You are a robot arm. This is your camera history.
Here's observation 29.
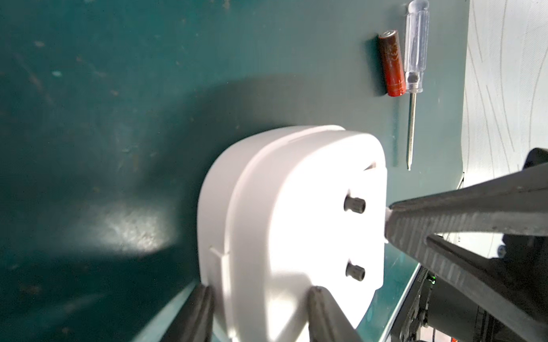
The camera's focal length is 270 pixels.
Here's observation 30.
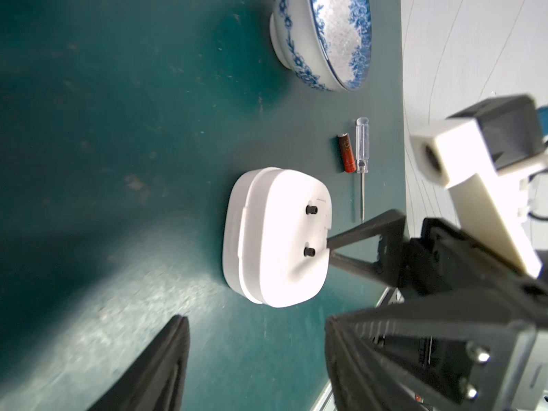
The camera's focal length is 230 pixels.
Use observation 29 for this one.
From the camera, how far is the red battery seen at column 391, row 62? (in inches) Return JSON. {"result_in": 7.8}
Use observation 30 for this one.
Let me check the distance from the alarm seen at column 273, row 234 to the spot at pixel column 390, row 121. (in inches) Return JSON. {"result_in": 17.3}
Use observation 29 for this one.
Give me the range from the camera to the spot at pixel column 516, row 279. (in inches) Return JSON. {"result_in": 4.8}
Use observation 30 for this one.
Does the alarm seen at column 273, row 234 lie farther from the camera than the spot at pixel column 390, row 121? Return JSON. {"result": false}
